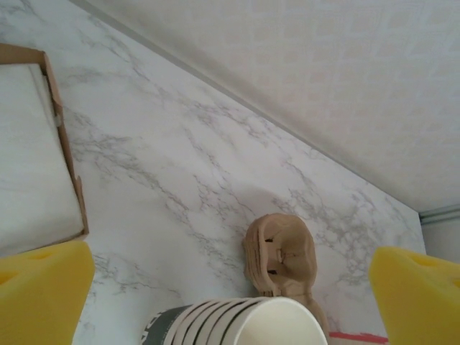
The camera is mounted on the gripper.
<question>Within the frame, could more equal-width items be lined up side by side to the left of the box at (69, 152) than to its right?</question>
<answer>No</answer>
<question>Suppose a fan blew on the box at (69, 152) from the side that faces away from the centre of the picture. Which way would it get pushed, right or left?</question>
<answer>Right</answer>
